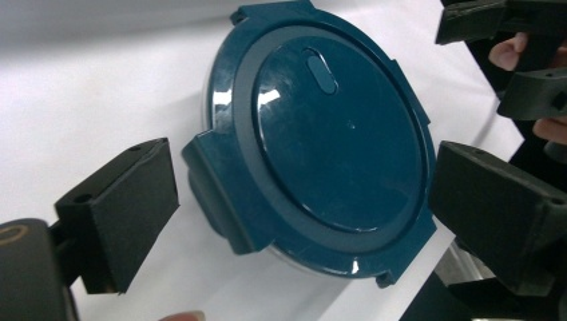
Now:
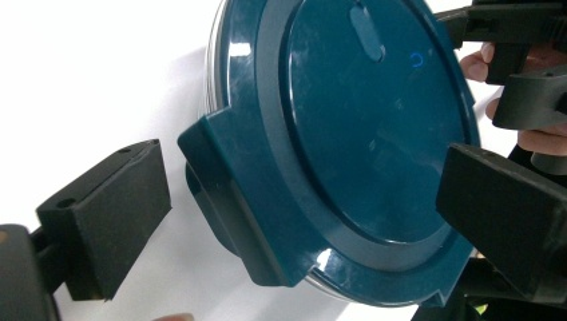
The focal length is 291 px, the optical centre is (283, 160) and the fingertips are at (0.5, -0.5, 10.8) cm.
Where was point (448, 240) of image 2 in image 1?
[401, 233]
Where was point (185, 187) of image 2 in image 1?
[189, 191]
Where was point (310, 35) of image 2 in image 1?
[275, 79]
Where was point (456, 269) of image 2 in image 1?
[407, 255]
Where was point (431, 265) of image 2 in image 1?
[383, 250]
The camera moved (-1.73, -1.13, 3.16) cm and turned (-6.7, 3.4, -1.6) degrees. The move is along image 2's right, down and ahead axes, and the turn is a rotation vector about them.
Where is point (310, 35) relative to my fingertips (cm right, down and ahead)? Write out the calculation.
Same point in image 1: (275, 79)
Lens distortion: small
Corrected for the turn = (275, 79) rotated by (6.7, -3.4, 1.6) degrees = (260, 40)
Parallax in x = 260 − 310 = -50 px
Pixels from centre = 260 − 283 = -23 px
Depth = (focal length × move right − pixels from centre × move ahead) / parallax = (291 × (-1.73) − (-23) × 3.16) / (-50) = (-503.43 − (-72.68)) / (-50) = -430.75 / (-50) = 8.6 cm
Right of the camera = (x − centre x) × depth / focal length = (310 − 283) × 8.6 / 291 = 0.8 cm
Down from the camera = (y − centre y) × depth / focal length = (35 − 160) × 8.6 / 291 = -3.7 cm
From the fingertips = (right, down, depth) − fingertips = (0.8, -3.7, 8.6) − (0.5, -0.5, 10.8) = (0.3, -3.2, -2.2) cm
Between the fingers? no
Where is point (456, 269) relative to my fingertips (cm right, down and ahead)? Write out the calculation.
Same point in image 1: (407, 255)
Lens distortion: small
Corrected for the turn = (407, 255) rotated by (6.7, -3.4, 1.6) degrees = (382, 220)
Parallax in x = 382 − 456 = -74 px
Pixels from centre = 382 − 283 = 99 px
Depth = (focal length × move right − pixels from centre × move ahead) / parallax = (291 × (-1.73) − 99 × 3.16) / (-74) = (-503.43 − 312.84) / (-74) = -816.27 / (-74) = 11.0 cm
Right of the camera = (x − centre x) × depth / focal length = (456 − 283) × 11.0 / 291 = 6.5 cm
Down from the camera = (y − centre y) × depth / focal length = (269 − 160) × 11.0 / 291 = 4.1 cm
From the fingertips = (right, down, depth) − fingertips = (6.5, 4.1, 11.0) − (0.5, -0.5, 10.8) = (6.0, 4.6, 0.2) cm
Between the fingers? no
